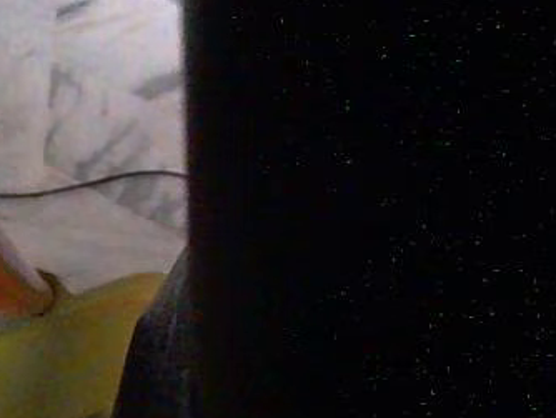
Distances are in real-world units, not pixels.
Q: Give me the direct distance from the point at (288, 290) to the point at (435, 92).
A: Around 2.2 centimetres, point to point.
Q: How far back from the lens is the point at (288, 290)?
A: Depth: 6.2 centimetres.
Q: Determine the additional camera distance of the point at (139, 124) over the point at (280, 298).
A: I'd say 104.0 centimetres.
Q: How much distance separates the camera from the point at (35, 127)?
A: Its depth is about 106.1 centimetres.
Q: Is the separation between the point at (435, 92) and the camera under 8 centimetres? Answer yes or no.
A: yes
Q: Please report the distance between the lens and the point at (287, 233).
A: About 6.1 centimetres.
Q: So how far is the point at (35, 127) from the point at (377, 122)?
A: That's roughly 108.5 centimetres.
